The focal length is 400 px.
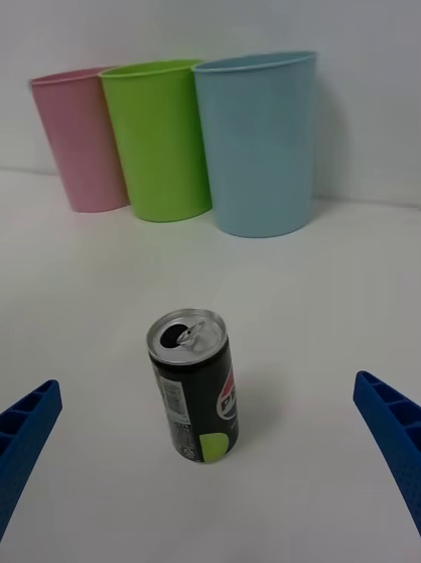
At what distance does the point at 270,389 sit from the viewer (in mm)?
336

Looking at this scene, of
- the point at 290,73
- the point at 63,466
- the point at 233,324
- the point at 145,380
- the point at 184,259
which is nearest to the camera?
the point at 63,466

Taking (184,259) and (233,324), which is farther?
(184,259)

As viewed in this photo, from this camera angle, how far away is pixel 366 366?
1.136 feet

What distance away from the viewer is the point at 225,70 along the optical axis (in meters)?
0.448

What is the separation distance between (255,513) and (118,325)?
9.49 inches

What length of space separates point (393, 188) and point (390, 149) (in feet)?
0.191

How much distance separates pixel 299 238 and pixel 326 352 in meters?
0.225

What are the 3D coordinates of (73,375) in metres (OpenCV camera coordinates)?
(-0.130, 0.089, 0.374)

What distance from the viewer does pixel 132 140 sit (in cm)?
58.1

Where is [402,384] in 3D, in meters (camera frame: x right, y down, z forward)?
(0.157, 0.085, 0.326)

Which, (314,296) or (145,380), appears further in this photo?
(314,296)

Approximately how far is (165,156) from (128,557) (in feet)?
1.620

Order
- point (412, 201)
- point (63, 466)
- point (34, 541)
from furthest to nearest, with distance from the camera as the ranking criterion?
point (412, 201)
point (63, 466)
point (34, 541)

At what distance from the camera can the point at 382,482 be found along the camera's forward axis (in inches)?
10.29

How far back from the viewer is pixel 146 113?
0.549m

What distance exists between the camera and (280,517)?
251mm

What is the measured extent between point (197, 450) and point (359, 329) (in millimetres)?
201

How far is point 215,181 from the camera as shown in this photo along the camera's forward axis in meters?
0.557

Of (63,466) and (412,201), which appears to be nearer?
(63,466)

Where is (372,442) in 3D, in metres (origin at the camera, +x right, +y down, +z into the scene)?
(0.116, 0.116, 0.286)

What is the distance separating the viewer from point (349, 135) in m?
0.584

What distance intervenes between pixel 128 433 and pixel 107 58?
67.4 centimetres
